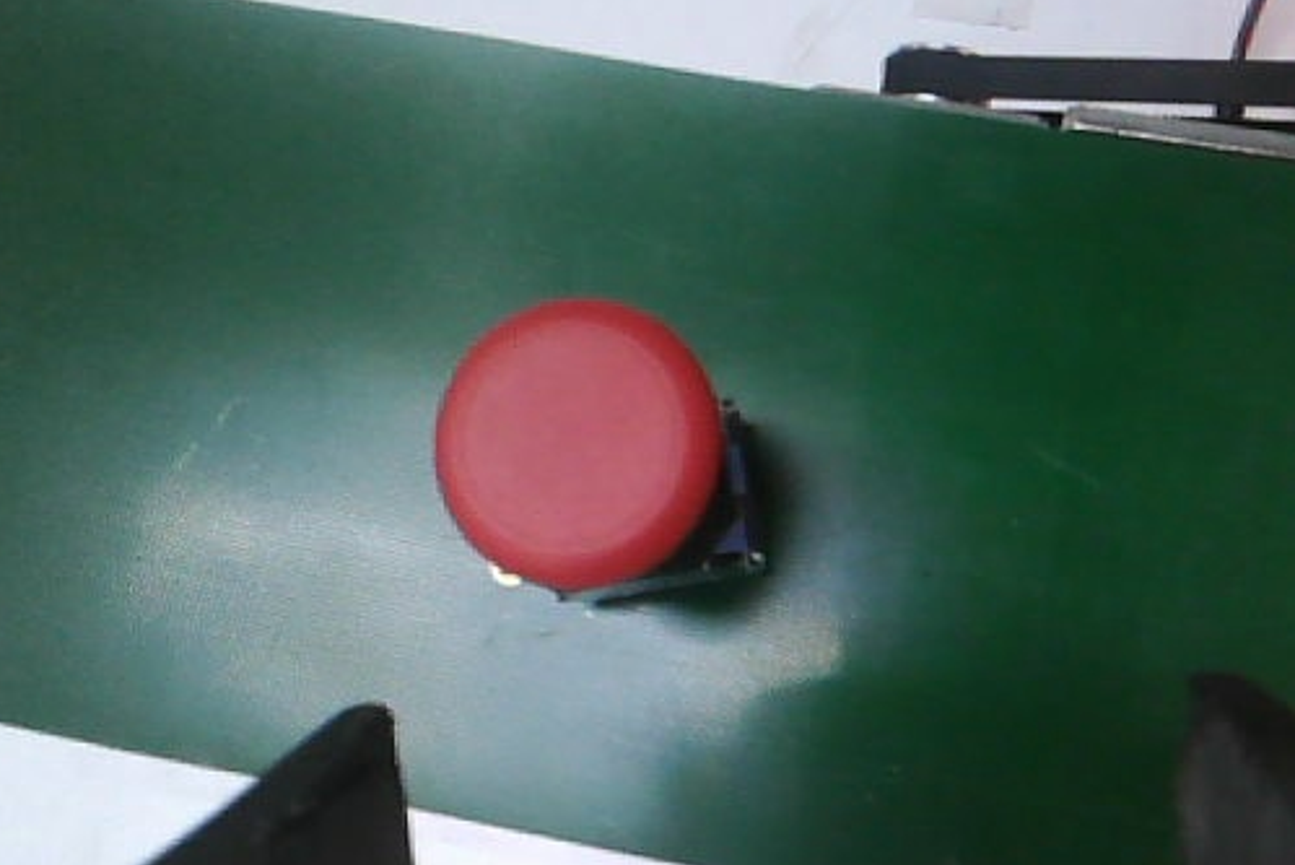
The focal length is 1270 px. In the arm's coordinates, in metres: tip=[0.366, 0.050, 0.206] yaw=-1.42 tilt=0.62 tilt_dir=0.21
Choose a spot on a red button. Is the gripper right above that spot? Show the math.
Red button: pixel (577, 422)
Spot straight below the gripper: (841, 790)
Gap right in the image ≈ -0.031 m
Gap up in the image ≈ 0.047 m
Image right, in the arm's axes = (cos(yaw), sin(yaw)) = (cos(-1.42), sin(-1.42)) = (0.150, -0.989)
Image up, in the arm's axes = (-sin(yaw), cos(yaw)) = (0.989, 0.150)
Move = gap right · image right + gap up · image up = -0.031 · (0.150, -0.989) + 0.047 · (0.989, 0.150) = (0.042, 0.038) m
Target = tip + move = (0.366, 0.050) + (0.042, 0.038) = (0.408, 0.088) m
Length of the move = √(0.042² + 0.038²) = 0.057 m
Lined up (within 0.02 m)? 0.057 ≥ 0.02, so no
